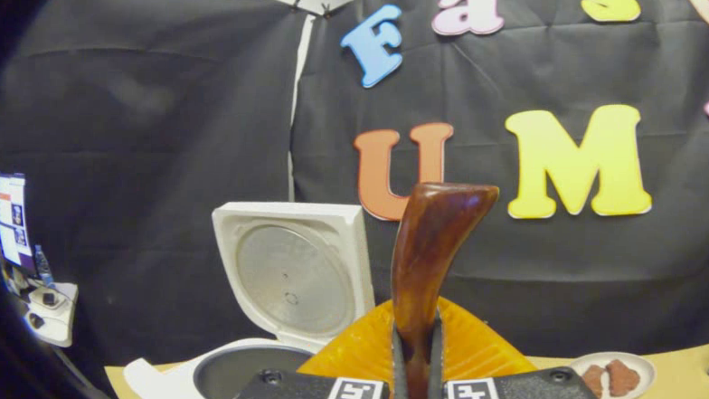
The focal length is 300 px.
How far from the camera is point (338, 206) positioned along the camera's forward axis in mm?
345

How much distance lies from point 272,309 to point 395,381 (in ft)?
1.270

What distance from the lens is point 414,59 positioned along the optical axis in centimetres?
82.1

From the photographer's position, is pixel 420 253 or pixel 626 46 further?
pixel 626 46

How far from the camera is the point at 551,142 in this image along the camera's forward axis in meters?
0.566

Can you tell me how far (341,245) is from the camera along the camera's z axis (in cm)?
32.0

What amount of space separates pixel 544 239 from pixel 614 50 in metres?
0.625

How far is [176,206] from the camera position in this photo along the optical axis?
3.102ft

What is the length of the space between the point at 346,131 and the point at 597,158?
77.3 centimetres

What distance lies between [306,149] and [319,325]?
841 millimetres

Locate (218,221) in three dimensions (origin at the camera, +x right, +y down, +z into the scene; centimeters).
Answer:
(-20.9, 3.9, 40.2)

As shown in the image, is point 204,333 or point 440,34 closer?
point 440,34

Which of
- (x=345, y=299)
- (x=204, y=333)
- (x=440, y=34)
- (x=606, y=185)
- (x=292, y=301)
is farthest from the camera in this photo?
(x=204, y=333)

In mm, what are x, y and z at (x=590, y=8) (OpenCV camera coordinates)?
(651, -646, 436)

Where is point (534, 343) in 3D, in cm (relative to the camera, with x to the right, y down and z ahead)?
(42.3, 42.6, 53.4)

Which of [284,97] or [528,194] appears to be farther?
[284,97]

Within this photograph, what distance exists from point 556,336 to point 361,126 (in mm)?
911

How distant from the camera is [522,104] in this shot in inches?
24.25

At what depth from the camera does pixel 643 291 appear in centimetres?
36.5

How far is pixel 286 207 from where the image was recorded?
367 mm

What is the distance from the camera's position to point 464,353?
86 millimetres

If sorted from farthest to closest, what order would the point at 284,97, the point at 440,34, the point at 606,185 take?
the point at 284,97
the point at 440,34
the point at 606,185

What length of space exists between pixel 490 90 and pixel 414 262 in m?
0.763
